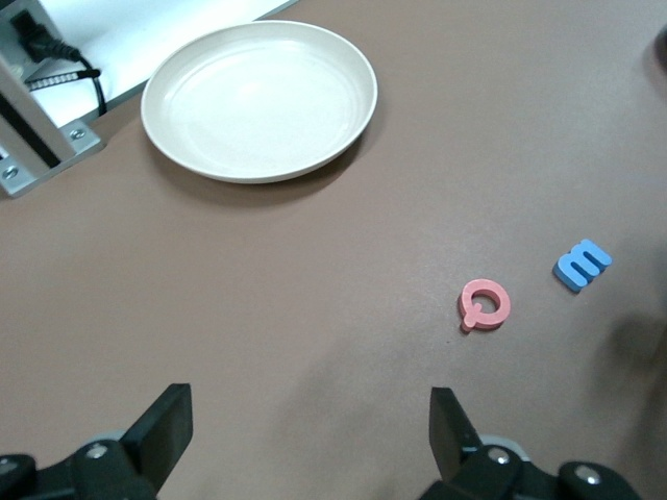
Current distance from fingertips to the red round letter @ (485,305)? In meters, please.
Roughly 0.16 meters.
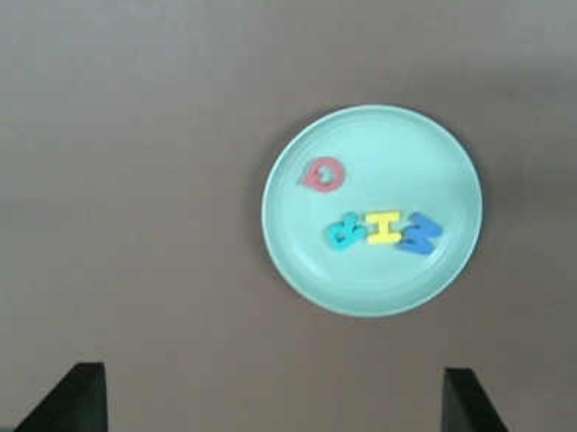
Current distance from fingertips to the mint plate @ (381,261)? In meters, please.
Roughly 0.40 meters.
